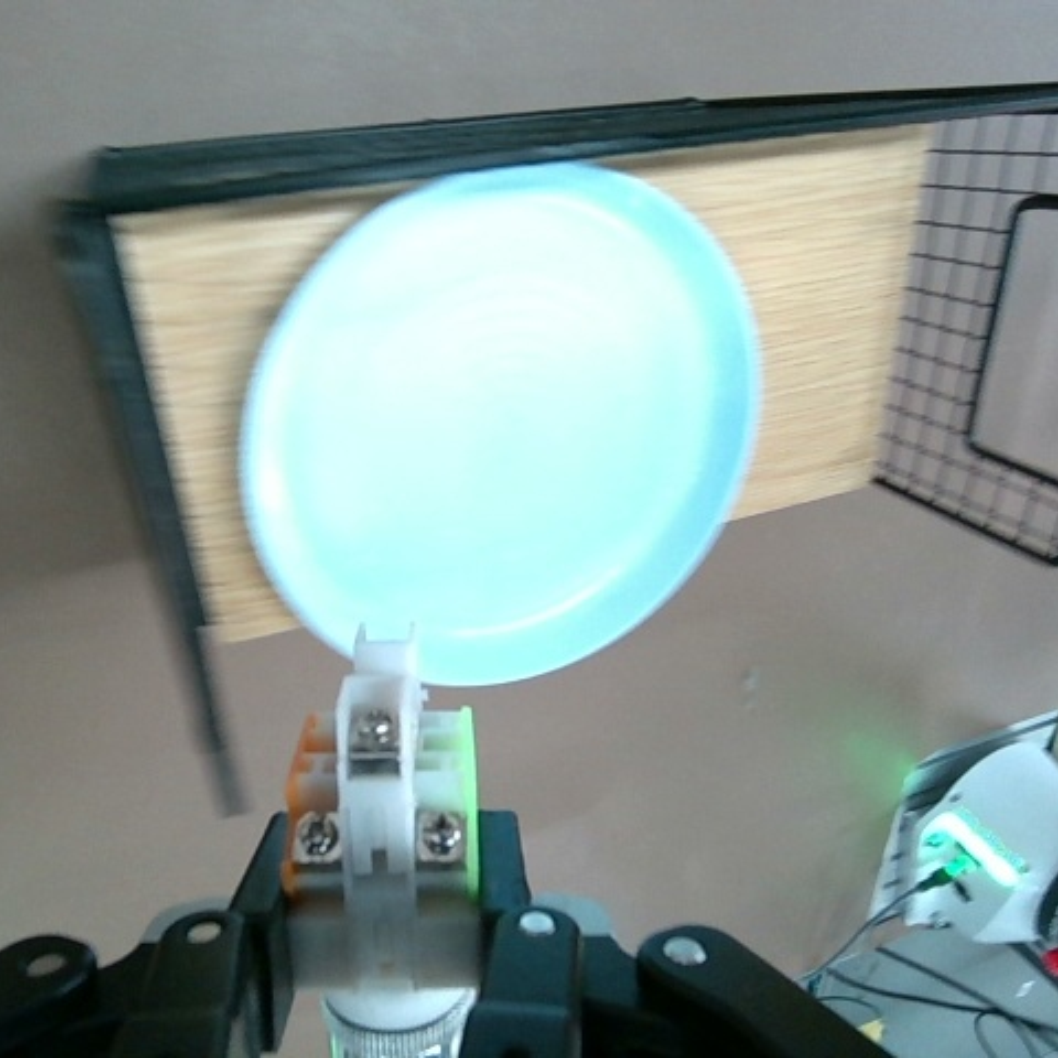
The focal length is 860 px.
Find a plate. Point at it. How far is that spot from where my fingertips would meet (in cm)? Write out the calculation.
Where the fingertips would meet: pixel (394, 861), depth ≈ 16.4 cm
Plate: pixel (497, 428), depth ≈ 30.2 cm
Forward = object depth − fingertip depth = 30.2 − 16.4 = 13.8 cm
Right of the fingertips ≈ 2.8 cm
Down from the fingertips ≈ -10.1 cm
Straight-line distance = √(forward² + right² + down²) = √(13.8² + 2.8² + (-10.1)²) = 17.3 cm
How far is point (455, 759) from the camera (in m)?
0.138
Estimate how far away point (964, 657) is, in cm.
74.1
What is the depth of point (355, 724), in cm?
13.0
